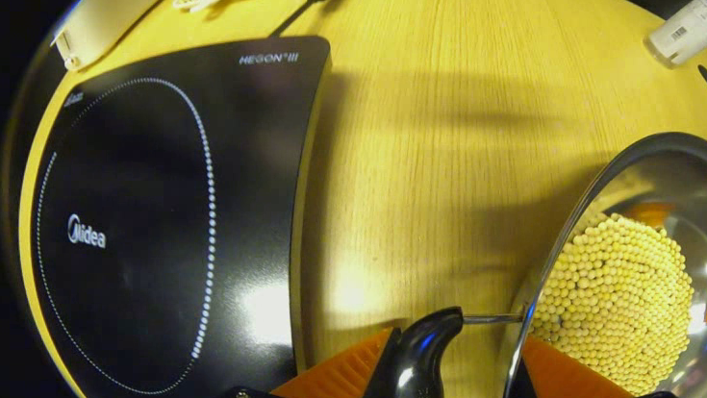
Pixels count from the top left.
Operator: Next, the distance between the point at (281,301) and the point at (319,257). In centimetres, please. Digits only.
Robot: 5.0
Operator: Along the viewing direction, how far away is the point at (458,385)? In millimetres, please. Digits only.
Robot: 142
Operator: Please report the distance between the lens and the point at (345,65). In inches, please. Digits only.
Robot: 7.9
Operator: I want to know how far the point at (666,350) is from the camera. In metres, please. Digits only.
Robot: 0.113
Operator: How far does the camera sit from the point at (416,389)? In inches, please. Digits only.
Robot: 3.7
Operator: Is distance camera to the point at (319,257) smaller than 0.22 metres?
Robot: Yes.
